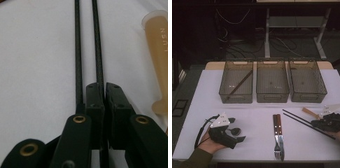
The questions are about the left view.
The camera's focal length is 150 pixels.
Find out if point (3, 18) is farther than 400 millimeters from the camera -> Nope
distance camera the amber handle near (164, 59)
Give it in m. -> Approx. 0.111 meters
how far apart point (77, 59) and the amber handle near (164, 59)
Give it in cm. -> Approx. 6.6 centimeters
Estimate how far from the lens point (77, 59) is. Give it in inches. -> Approx. 4.9 inches
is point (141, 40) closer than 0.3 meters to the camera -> Yep
